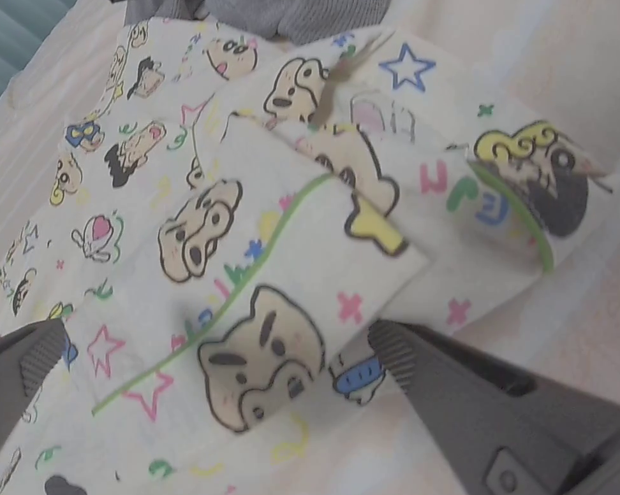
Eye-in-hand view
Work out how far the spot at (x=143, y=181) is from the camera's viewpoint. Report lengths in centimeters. 20.7
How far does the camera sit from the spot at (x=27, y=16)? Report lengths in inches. 29.6
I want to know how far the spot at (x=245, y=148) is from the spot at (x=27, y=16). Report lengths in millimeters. 1489
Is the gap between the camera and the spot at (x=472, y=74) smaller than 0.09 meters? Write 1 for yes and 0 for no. 0
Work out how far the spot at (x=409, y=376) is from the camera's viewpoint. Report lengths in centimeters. 9.1
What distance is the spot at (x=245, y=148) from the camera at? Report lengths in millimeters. 124
